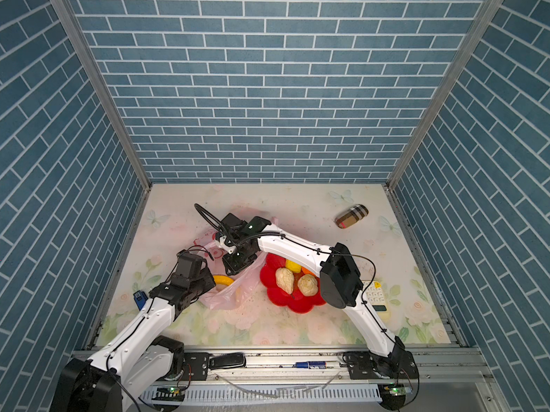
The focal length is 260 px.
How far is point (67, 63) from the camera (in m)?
0.759
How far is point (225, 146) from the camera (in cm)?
111.2
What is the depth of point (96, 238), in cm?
89.0
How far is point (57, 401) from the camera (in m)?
0.401
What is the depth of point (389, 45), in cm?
81.2
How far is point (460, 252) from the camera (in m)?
0.848
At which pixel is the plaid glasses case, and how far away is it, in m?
(357, 212), 1.092 m
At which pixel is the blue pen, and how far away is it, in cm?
(319, 364), 74.8 cm
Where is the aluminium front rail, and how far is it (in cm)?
(215, 380), 73.3 cm
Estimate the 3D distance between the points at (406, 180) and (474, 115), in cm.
39.9
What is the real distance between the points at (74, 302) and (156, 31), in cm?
86.2
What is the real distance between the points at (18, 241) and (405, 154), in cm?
134.1
